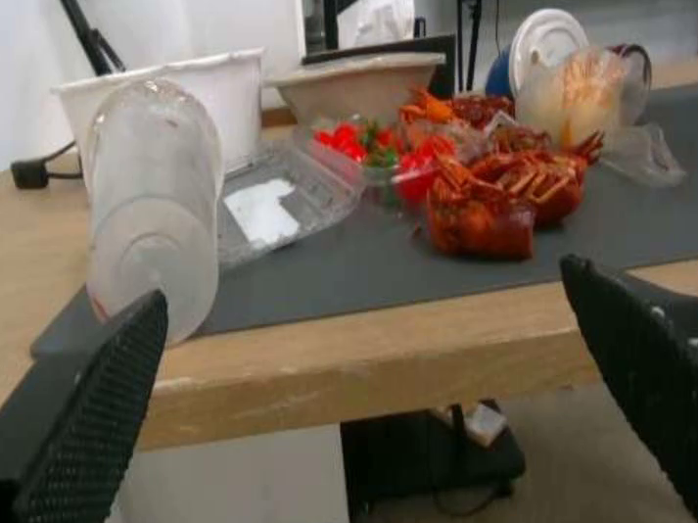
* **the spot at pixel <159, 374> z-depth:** 20.2 centimetres
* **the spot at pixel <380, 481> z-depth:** 112.7 centimetres
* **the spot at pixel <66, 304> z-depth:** 27.6 centimetres
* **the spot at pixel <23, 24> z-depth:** 74.4 centimetres
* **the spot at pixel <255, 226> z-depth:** 33.4 centimetres
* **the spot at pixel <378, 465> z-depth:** 116.5 centimetres
